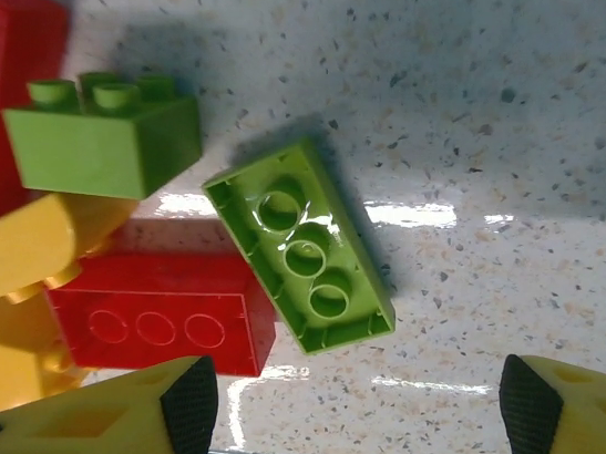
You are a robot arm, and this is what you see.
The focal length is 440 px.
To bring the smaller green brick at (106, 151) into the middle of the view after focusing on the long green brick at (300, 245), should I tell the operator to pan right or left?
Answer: left
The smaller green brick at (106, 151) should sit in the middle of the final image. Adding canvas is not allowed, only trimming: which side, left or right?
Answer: right
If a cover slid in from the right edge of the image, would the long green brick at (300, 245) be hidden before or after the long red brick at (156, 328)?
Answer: before
